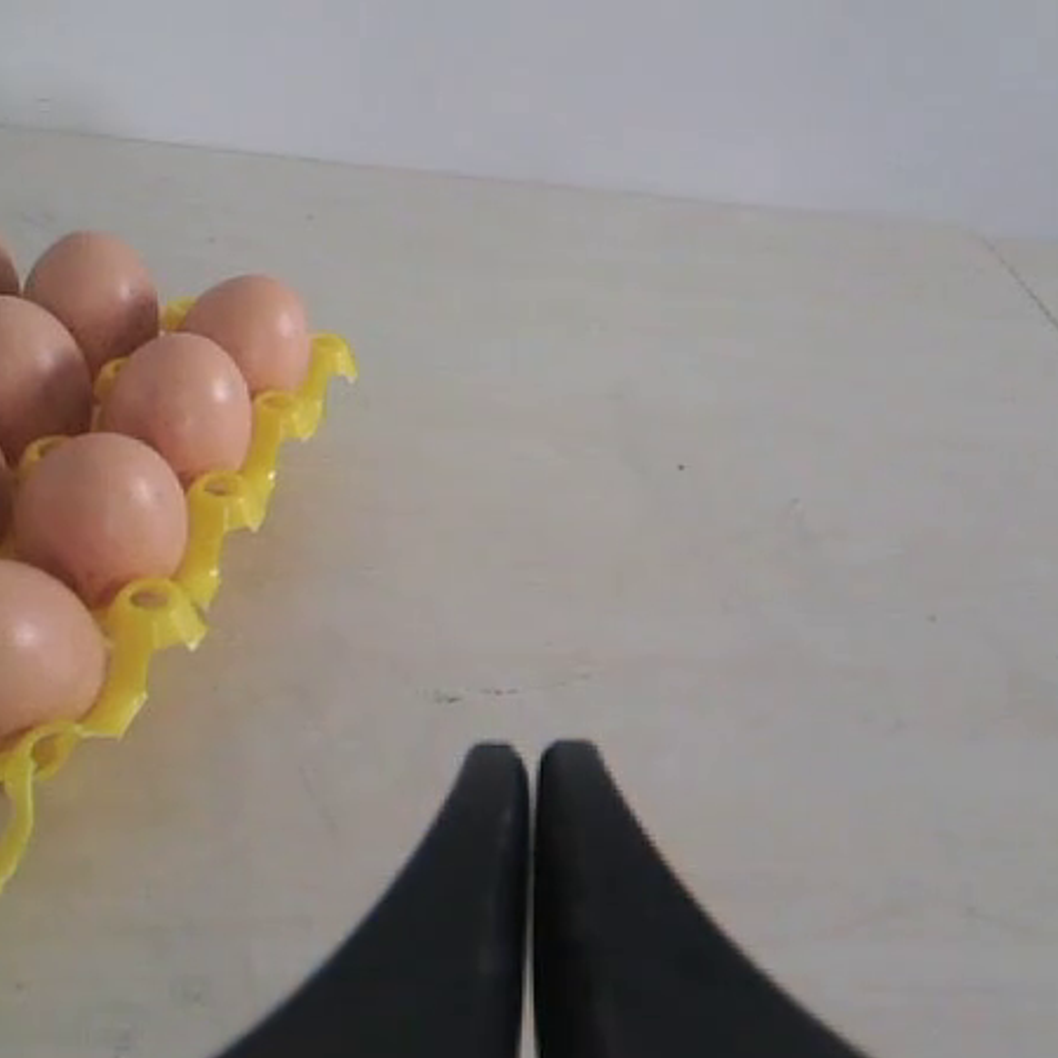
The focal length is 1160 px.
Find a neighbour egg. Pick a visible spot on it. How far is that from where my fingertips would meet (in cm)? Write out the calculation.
Where the fingertips would meet: pixel (539, 824), depth ≈ 12.0 cm
Neighbour egg: pixel (179, 398), depth ≈ 33.7 cm
Forward = object depth - fingertip depth = 33.7 - 12.0 = 21.7 cm
Right of the fingertips ≈ -10.5 cm
Down from the fingertips ≈ -6.6 cm
Total distance = sqrt(forward^2 + right^2 + down^2) = sqrt(21.7^2 + (-10.5)^2 + (-6.6)^2) = 25.0 cm
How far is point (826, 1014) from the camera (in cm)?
27.4
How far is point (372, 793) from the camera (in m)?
0.306
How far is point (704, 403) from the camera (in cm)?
48.9
